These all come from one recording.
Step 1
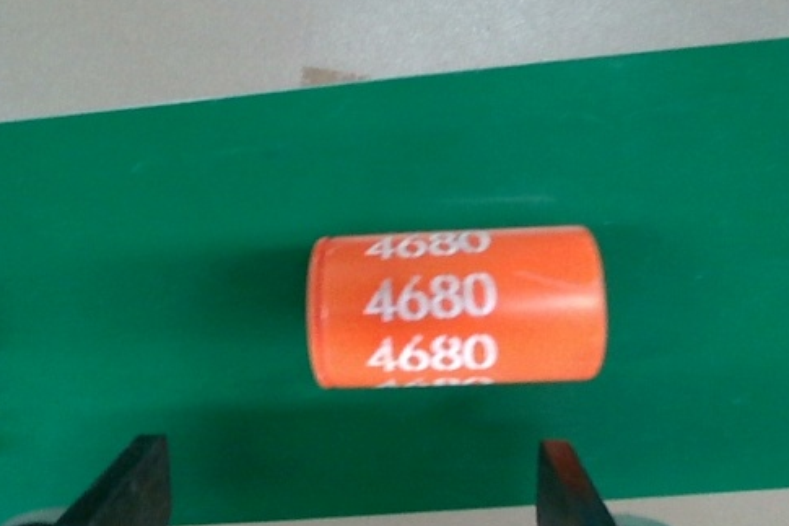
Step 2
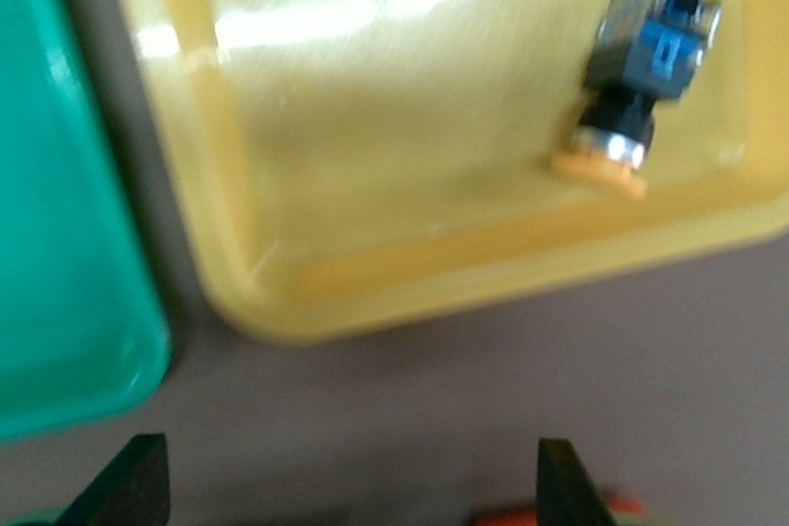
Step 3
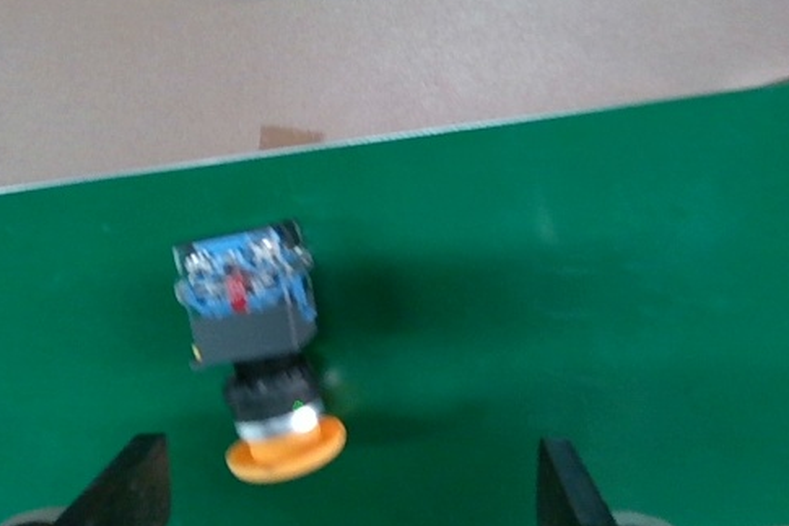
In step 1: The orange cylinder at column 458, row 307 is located 4.6cm from the end effector's fingertips.
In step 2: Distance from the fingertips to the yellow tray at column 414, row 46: 16.2cm.
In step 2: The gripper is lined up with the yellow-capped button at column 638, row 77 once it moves 10.1cm to the right and 10.6cm up.
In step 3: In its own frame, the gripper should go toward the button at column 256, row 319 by 3.1cm to the left and 3.0cm up.
